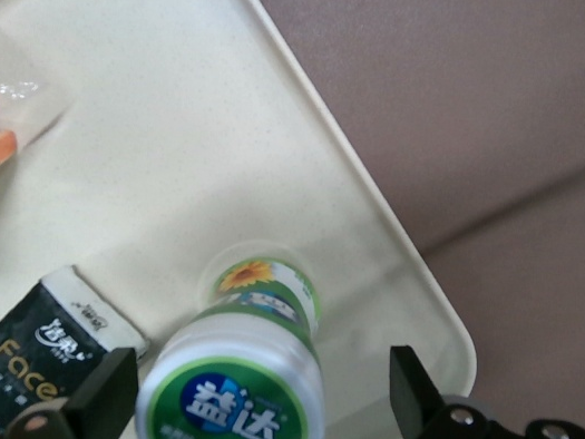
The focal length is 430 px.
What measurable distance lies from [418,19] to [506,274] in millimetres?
117

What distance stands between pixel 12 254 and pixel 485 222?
21.6cm

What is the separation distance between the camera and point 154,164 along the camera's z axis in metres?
0.187

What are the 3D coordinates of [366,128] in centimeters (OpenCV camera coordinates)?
(3.1, -3.9, 18.2)

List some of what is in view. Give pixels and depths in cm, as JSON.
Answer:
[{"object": "tray", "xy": [157, 157], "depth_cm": 18.6}, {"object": "green gum", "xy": [234, 403], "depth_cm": 11.6}]

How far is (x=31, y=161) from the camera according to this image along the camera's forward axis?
190mm

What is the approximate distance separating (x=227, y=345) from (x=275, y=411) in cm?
2.2

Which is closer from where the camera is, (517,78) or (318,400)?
(318,400)

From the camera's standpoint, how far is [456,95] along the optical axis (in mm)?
177

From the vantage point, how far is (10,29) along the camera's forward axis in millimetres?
178

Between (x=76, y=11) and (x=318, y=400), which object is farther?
(x=76, y=11)

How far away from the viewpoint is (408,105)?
0.179 metres

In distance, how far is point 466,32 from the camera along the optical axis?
0.562 feet

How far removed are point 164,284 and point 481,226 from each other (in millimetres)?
145

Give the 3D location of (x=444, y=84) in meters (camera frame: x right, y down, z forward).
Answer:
(0.063, -0.057, 0.176)

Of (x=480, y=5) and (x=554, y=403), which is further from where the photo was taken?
(x=554, y=403)

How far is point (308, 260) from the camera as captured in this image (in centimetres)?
19.1

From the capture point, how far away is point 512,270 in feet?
0.626
